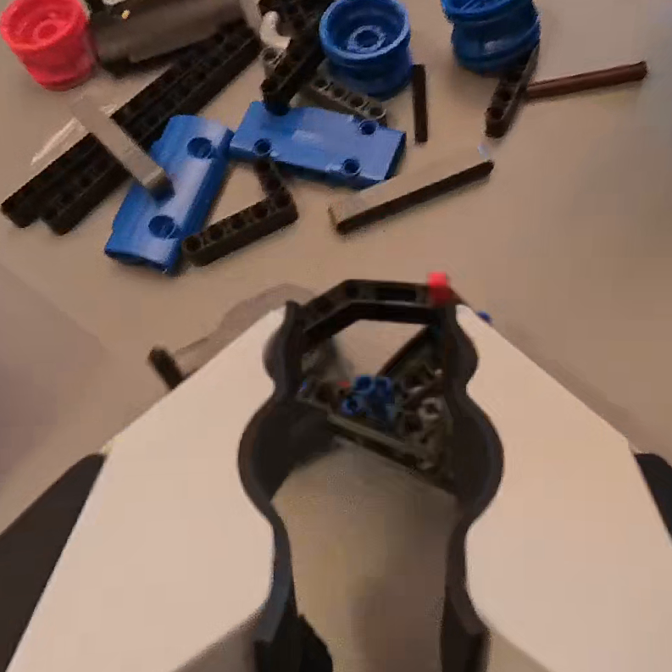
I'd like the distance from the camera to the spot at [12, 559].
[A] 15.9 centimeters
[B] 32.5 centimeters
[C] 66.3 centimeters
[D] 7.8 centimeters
D
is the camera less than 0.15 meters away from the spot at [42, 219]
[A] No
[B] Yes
A
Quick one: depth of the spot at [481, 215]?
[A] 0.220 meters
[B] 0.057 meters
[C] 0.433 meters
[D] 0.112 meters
A
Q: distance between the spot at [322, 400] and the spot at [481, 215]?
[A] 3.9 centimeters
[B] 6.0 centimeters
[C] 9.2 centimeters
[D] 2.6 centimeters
C
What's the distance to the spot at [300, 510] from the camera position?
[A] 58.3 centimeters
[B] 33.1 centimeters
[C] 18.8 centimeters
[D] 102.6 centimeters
C
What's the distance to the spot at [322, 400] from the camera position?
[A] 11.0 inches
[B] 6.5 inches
B
